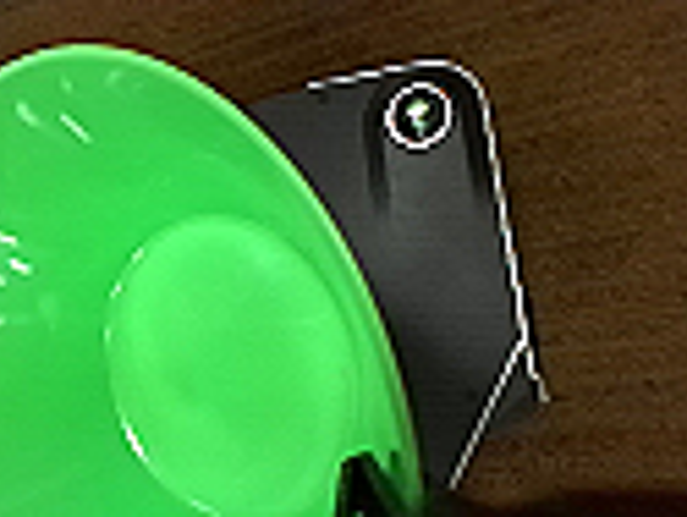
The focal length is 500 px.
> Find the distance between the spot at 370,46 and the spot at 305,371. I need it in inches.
Approx. 26.5 in
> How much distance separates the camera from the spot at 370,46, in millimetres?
Approx. 733 mm
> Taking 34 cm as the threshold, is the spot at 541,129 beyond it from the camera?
Yes
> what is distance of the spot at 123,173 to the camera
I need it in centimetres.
Approx. 16.2 cm
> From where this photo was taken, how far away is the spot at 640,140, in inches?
Approx. 24.0 in
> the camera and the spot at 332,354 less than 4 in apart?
No
